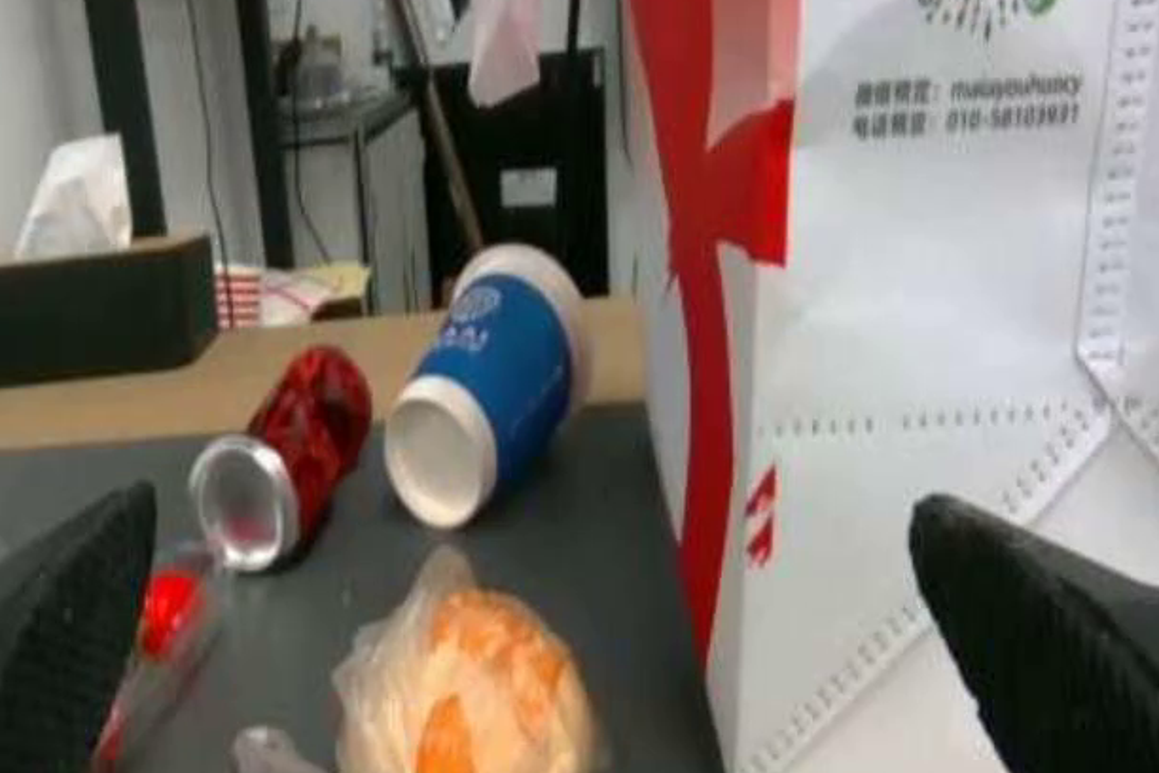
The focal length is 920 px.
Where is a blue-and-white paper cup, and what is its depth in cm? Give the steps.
Pixel: (502, 374)
Opposite edges: (424, 356), (558, 426)
Size in the image = √((558 − 424)² + (426 − 356)²) = 151 px
Real size ≈ 8.2 cm
Distance from the camera = focal length × real size / size in the image = 920 × 8.2 / 151 = 50.0 cm
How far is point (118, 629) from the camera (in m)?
0.110
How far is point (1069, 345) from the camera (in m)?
0.238
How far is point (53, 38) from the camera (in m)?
0.955
